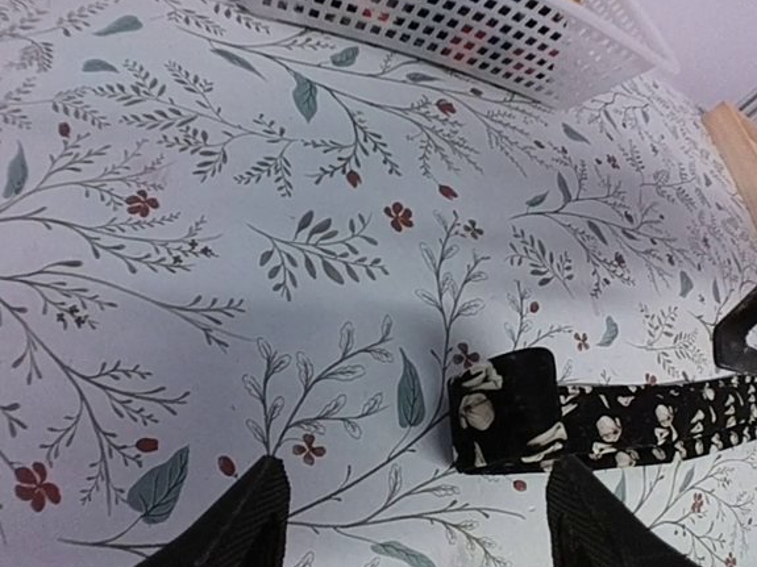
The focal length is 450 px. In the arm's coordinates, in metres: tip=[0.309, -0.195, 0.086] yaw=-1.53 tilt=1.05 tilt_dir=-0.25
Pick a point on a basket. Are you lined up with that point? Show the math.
Basket: at (440, 3)
Spot straight below the gripper: (325, 483)
Offset right in the picture ~ 0.023 m
Offset up in the picture ~ 0.250 m
Picture right, in the arm's axes = (cos(yaw), sin(yaw)) = (cos(-1.53), sin(-1.53)) = (0.041, -0.999)
Picture up, in the arm's axes = (-sin(yaw), cos(yaw)) = (0.999, 0.041)
Move = offset right * picture right + offset up * picture up = 0.023 * (0.041, -0.999) + 0.250 * (0.999, 0.041) = (0.251, -0.013) m
New position = tip + move = (0.309, -0.195) + (0.251, -0.013) = (0.560, -0.208) m
Length of the move = sqrt(0.251**2 + (-0.013)**2) = 0.251 m
Lined up (within 0.02 m)? 0.251 >= 0.02, so no
